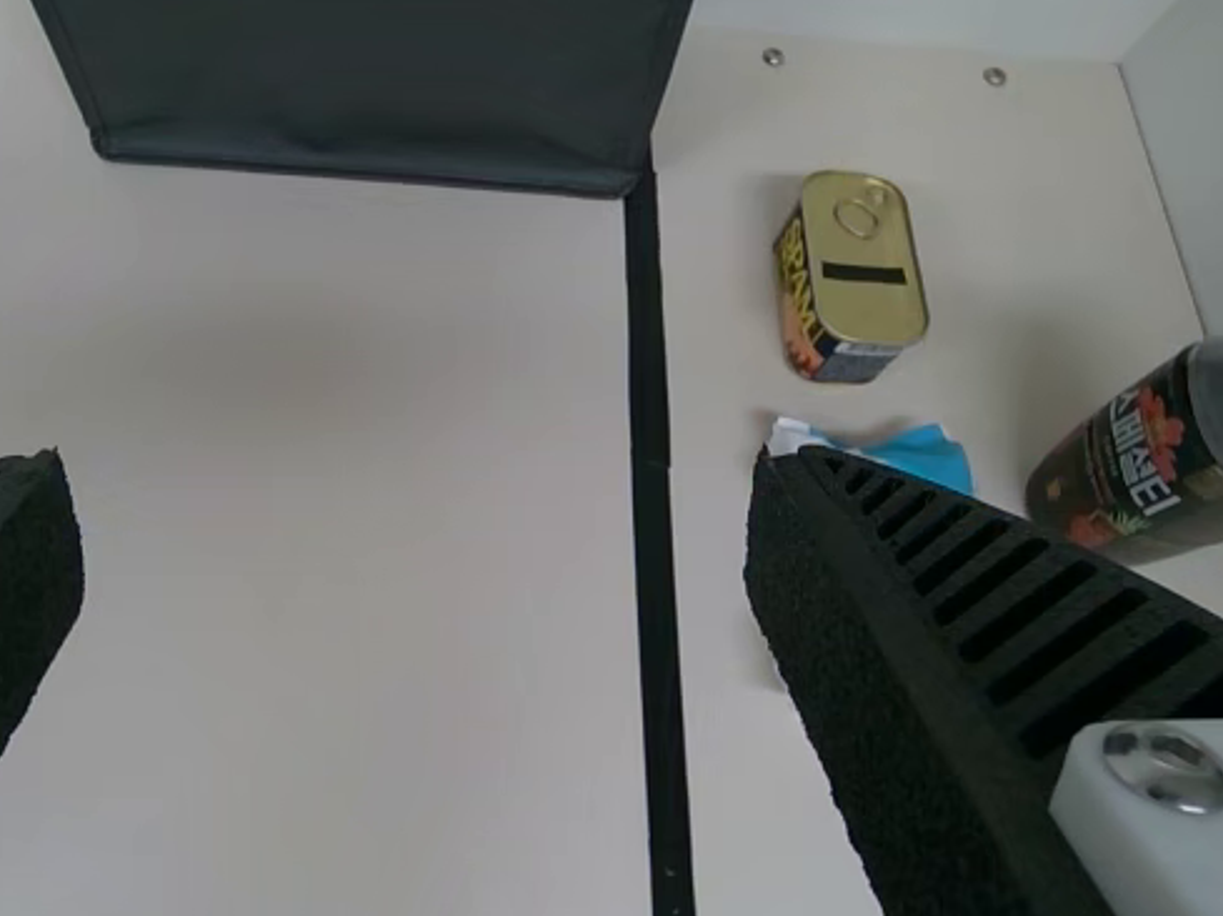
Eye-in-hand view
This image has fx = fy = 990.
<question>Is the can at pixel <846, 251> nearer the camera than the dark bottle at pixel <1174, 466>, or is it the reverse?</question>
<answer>The dark bottle.</answer>
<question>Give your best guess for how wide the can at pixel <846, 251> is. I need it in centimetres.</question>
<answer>6.6 cm.</answer>
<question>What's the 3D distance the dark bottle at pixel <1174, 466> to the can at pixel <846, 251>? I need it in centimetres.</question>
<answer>16.7 cm.</answer>
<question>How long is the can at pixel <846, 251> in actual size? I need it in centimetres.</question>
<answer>10.6 cm.</answer>
